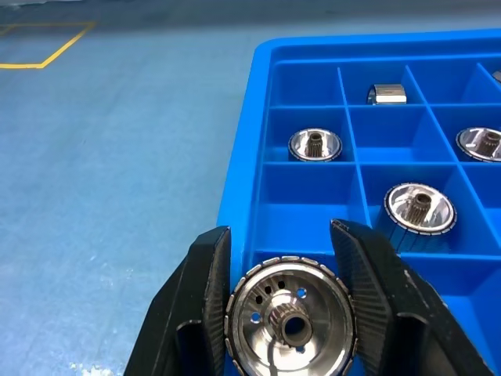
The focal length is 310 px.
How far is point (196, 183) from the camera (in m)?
0.23
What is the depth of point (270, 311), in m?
0.09
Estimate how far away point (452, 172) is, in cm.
16.8
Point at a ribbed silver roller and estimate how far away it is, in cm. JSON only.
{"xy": [290, 320], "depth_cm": 8.5}
